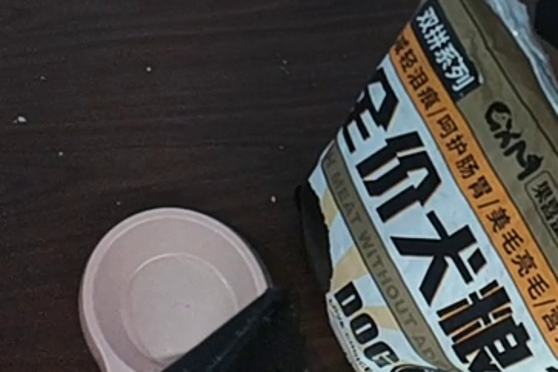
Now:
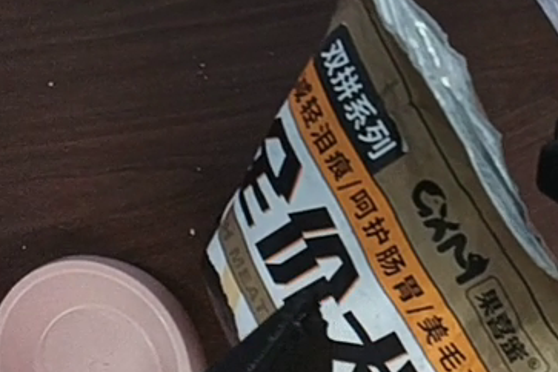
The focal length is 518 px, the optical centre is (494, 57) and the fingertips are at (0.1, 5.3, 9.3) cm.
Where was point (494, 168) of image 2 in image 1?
[547, 75]
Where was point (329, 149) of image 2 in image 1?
[422, 86]
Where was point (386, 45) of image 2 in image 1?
[467, 9]
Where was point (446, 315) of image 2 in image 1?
[509, 206]
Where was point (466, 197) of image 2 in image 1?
[527, 111]
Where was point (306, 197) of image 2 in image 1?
[401, 125]
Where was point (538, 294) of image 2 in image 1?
out of view
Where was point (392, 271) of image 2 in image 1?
[468, 174]
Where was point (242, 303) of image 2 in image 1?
[338, 218]
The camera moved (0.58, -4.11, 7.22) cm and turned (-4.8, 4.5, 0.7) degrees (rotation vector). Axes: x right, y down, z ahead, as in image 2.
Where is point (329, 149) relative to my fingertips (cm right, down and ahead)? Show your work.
In image 1: (422, 86)
Lens distortion: small
Without the rotation = (422, 86) rotated by (4.8, -4.5, -0.7) degrees = (380, 44)
Shift in y = 44 - 149 = -105 px
Pixels from centre = 44 - 57 = -13 px
Depth = (focal length * move down - pixels from centre * move ahead) / shift = (518 * (-4.11) - (-13) * 7.22) / (-105) = (-2128.98 - (-93.86)) / (-105) = -2035.12 / (-105) = 19.4 cm
Right of the camera ~ -6.5 cm
Down from the camera ~ 3.6 cm
Offset = (right, down, depth) - fingertips = (-6.5, 3.6, 19.4) - (0.1, 5.3, 9.3) = (-6.6, -1.7, 10.1) cm
Would the fingertips close on that exact spot? no
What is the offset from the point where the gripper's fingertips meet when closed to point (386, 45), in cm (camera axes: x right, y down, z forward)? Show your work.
In image 1: (467, 9)
Lens distortion: small
Without the rotation = (467, 9) rotated by (4.8, -4.5, -0.7) degrees = (425, -35)
Shift in y = -35 - 45 = -80 px
Pixels from centre = -35 - 57 = -92 px
Depth = (focal length * move down - pixels from centre * move ahead) / shift = (518 * (-4.11) - (-92) * 7.22) / (-80) = (-2128.98 - (-664.24)) / (-80) = -1464.74 / (-80) = 18.3 cm
Right of the camera = (x - centre x) * depth / focal length = (386 - 494) * 18.3 / 518 = -3.8 cm
Down from the camera = (y - centre y) * depth / focal length = (45 - 57) * 18.3 / 518 = -0.4 cm
Offset = (right, down, depth) - fingertips = (-3.8, -0.4, 18.3) - (0.1, 5.3, 9.3) = (-3.9, -5.7, 9.0) cm
Would the fingertips close on that exact spot? no
